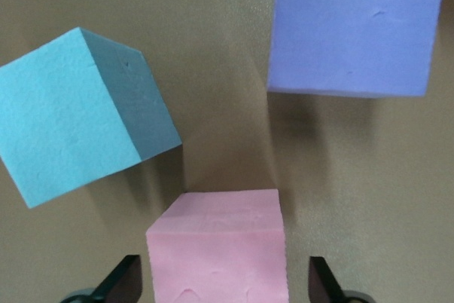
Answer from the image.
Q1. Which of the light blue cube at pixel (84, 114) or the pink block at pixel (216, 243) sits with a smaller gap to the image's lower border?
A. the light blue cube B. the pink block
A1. B

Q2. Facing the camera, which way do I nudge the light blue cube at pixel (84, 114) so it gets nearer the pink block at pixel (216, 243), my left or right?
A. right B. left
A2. B

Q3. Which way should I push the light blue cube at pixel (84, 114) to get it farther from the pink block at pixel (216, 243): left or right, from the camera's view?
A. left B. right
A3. A

